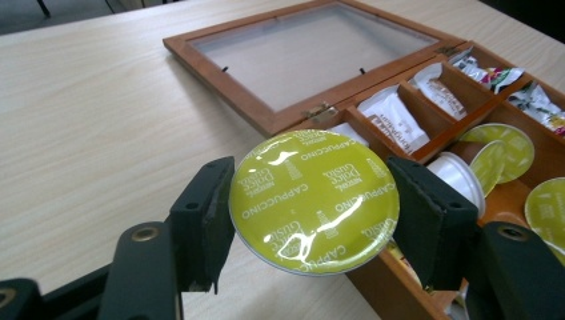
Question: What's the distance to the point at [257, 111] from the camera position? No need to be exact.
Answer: Somewhere near 8 inches.

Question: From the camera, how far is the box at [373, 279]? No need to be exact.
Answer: Somewhere near 6 inches.

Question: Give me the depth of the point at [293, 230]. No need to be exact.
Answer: Its depth is about 3 inches.

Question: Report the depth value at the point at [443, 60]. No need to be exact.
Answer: Close to 11 inches.

